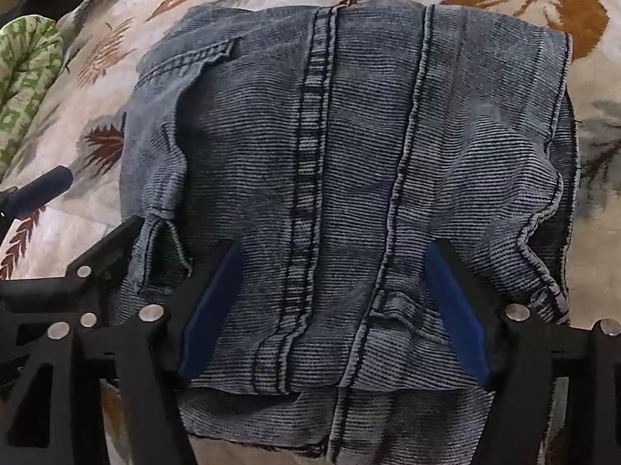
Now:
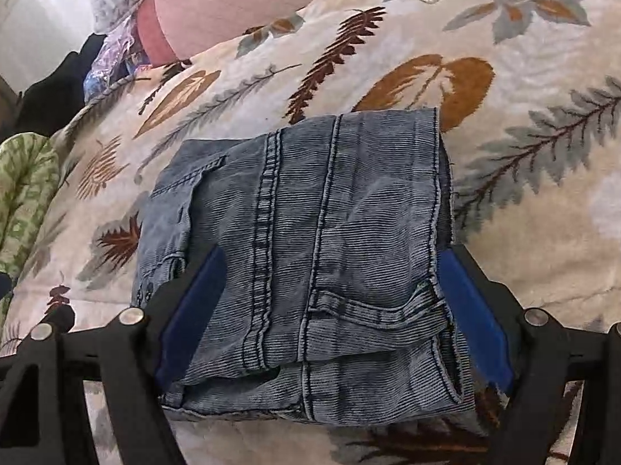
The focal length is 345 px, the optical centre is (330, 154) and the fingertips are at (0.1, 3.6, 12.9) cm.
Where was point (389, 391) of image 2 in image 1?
[449, 447]
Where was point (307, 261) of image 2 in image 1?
[374, 245]
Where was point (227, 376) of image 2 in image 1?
[221, 389]
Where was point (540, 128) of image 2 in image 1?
out of view
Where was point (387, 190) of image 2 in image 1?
[492, 140]
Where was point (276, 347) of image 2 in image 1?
[312, 363]
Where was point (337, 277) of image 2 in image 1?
[417, 274]
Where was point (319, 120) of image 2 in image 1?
[401, 8]
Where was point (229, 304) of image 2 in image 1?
[246, 291]
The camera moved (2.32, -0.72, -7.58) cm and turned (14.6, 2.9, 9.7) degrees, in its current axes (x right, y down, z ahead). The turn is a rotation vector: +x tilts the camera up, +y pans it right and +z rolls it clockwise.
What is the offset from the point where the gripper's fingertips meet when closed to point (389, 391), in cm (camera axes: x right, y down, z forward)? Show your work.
Same point in image 1: (449, 447)
Lens distortion: too large to triangulate
Estimated depth ≈ 12.4 cm
Right of the camera ≈ 2.6 cm
Down from the camera ≈ 10.5 cm
Offset = (right, down, depth) - fingertips = (2.6, 10.5, 12.4) - (0.1, 3.6, 12.9) = (2.5, 6.9, -0.5) cm
Would the fingertips close on that exact spot? no
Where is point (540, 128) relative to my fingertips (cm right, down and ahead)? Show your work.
Same point in image 1: out of view, so can't triangulate
Estimated depth ≈ 21.5 cm
Right of the camera ≈ 15.2 cm
Down from the camera ≈ -1.9 cm
Offset = (right, down, depth) - fingertips = (15.2, -1.9, 21.5) - (0.1, 3.6, 12.9) = (15.1, -5.5, 8.6) cm
Would the fingertips close on that exact spot? no
